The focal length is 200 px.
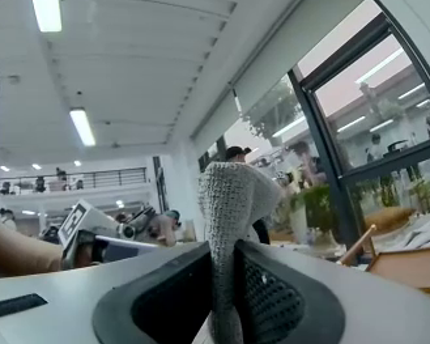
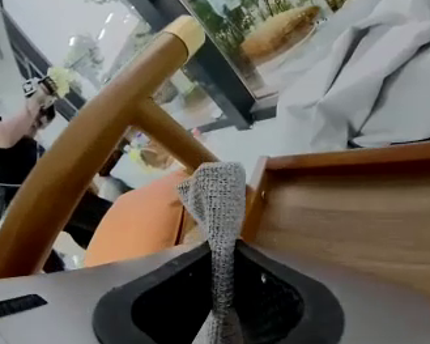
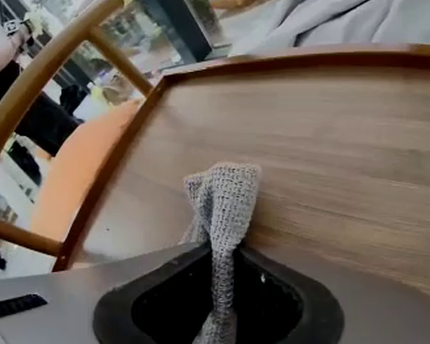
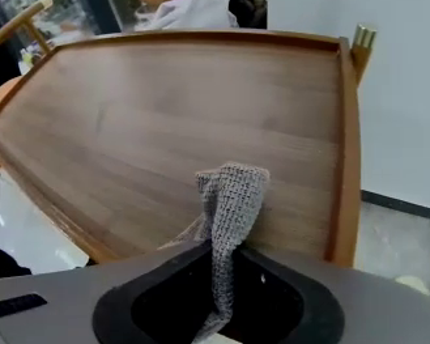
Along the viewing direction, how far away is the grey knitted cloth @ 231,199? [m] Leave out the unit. 0.10
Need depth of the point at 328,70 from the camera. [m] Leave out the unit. 0.17
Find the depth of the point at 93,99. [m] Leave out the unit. 0.23
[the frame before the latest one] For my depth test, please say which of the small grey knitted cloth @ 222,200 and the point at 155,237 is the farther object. point at 155,237
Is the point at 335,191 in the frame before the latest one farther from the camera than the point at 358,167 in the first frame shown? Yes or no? no
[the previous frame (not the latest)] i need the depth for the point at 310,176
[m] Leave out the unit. 0.11
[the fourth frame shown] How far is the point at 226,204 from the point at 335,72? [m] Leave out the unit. 0.18
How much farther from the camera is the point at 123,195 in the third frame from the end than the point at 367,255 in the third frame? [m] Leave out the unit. 0.57
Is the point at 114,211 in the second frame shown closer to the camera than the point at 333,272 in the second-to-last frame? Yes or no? no
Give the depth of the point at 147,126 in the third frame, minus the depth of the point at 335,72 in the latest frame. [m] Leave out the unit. 0.05
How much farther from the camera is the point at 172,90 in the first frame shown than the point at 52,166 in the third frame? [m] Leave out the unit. 2.17
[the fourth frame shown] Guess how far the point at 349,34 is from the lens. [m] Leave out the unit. 0.28
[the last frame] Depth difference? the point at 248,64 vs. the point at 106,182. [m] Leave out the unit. 0.04
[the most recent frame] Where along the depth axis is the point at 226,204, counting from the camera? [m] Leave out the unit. 0.10
